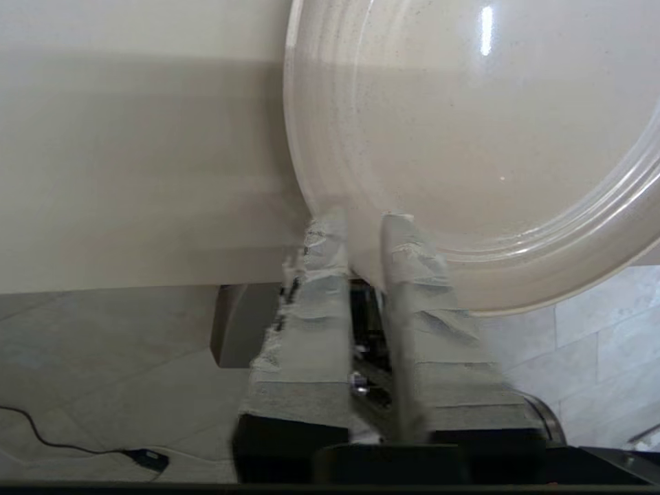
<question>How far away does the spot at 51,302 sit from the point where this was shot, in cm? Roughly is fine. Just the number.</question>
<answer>118</answer>
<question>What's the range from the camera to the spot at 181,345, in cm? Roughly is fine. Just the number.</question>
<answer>134</answer>
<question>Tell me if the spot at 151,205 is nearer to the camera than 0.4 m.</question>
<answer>yes</answer>
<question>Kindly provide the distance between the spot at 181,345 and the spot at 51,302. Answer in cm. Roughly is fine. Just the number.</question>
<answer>37</answer>
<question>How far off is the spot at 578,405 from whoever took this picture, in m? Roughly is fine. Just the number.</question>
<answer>2.12</answer>
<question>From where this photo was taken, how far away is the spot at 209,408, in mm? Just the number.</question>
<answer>1492</answer>
